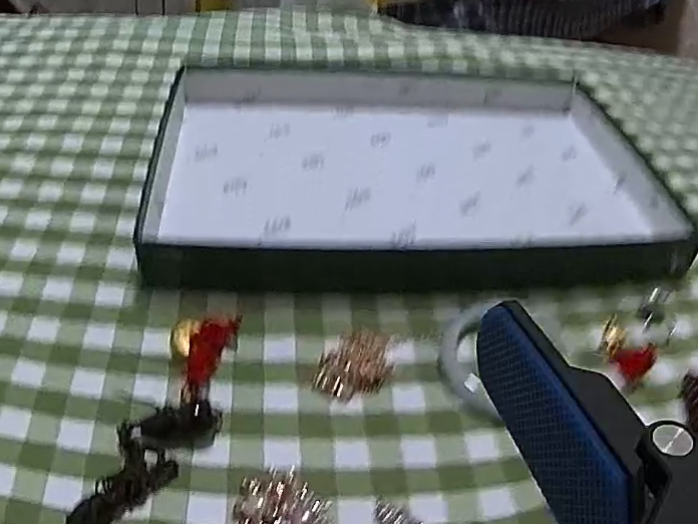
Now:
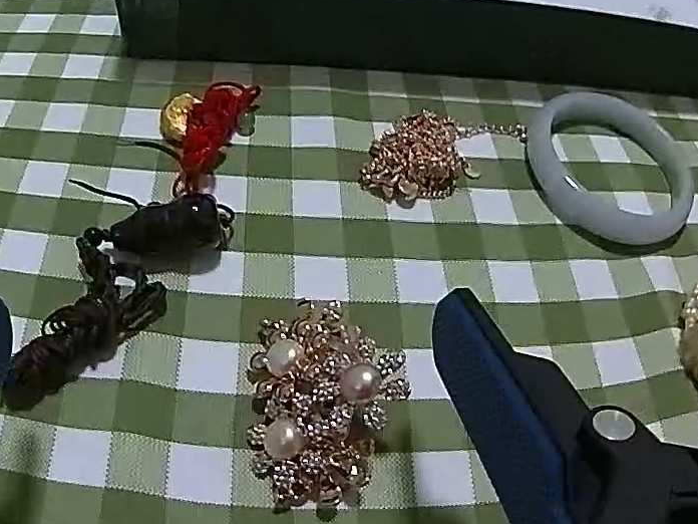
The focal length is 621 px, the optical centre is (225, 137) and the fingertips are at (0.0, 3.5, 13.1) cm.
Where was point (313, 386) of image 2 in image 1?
[273, 521]
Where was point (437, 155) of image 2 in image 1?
[370, 362]
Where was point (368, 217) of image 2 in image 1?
[316, 410]
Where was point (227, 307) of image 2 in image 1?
[218, 472]
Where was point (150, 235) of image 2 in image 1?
[166, 426]
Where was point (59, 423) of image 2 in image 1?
out of view
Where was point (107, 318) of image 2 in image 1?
[140, 480]
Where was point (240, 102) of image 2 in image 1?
[227, 330]
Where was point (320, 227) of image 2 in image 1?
[282, 418]
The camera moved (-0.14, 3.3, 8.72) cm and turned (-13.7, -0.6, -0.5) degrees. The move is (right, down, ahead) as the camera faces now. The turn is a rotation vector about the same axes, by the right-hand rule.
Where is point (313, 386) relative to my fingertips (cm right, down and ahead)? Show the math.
Match in image 1: (273, 521)
Lens distortion: too large to triangulate
Estimated depth ~ 13.6 cm
Right of the camera ~ 2.1 cm
Down from the camera ~ 5.8 cm
From the fingertips = (right, down, depth) - fingertips = (2.1, 5.8, 13.6) - (0.0, 3.5, 13.1) = (2.1, 2.3, 0.5) cm
Between the fingers? no
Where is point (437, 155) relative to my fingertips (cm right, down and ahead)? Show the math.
Match in image 1: (370, 362)
Lens distortion: noticeable, but triangulation still works here
Corrected for the turn = (370, 362) rotated by (13.7, 0.6, 0.5) degrees = (368, 206)
Disparity in x = 368 - 437 = -69 px
Pixels from centre = 368 - 225 = 143 px
Depth = (focal length * move right - pixels from centre * move ahead) / disparity = (621 * (-0.14) - 143 * 8.72) / (-69) = (-86.94 - 1246.96) / (-69) = -1333.9 / (-69) = 19.3 cm
Right of the camera ~ 6.9 cm
Down from the camera ~ 0.6 cm
From the fingertips = (right, down, depth) - fingertips = (6.9, 0.6, 19.3) - (0.0, 3.5, 13.1) = (6.9, -2.9, 6.2) cm
Between the fingers? no
